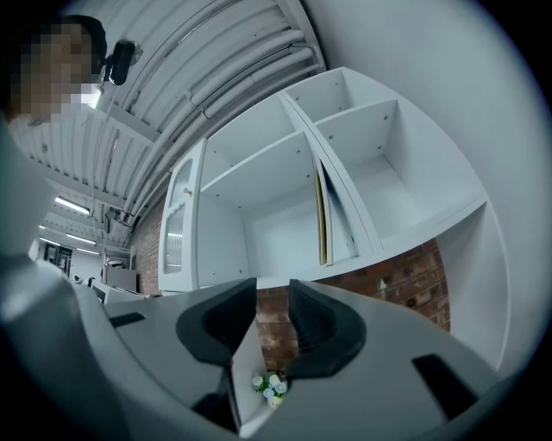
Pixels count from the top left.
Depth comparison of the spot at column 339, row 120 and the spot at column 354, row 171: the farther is the spot at column 354, row 171.
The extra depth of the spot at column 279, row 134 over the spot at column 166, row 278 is 22.0 cm.
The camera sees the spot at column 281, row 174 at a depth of 42.6 cm.
